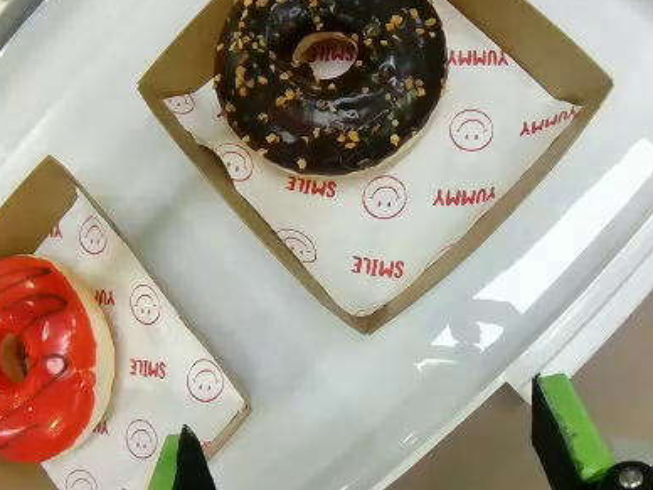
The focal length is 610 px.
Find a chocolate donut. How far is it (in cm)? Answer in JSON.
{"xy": [340, 123], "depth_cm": 22.0}
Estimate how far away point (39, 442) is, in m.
0.240
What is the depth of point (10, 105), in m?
0.298
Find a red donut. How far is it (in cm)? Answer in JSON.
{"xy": [26, 317], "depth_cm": 24.3}
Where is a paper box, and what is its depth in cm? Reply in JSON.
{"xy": [44, 197], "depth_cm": 26.6}
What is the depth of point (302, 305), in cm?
24.5
